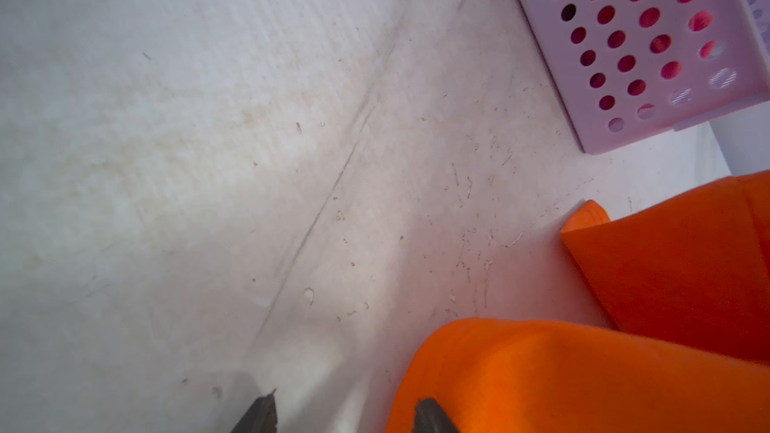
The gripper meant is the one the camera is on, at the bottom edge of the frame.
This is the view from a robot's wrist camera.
Q1. From fingertips to the basket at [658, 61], what's the distance (centimeters)?
A1. 24.0

